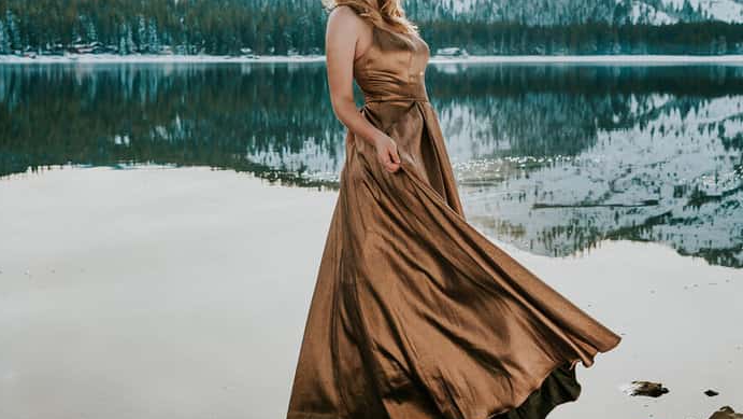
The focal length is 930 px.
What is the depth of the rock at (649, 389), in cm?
665.8
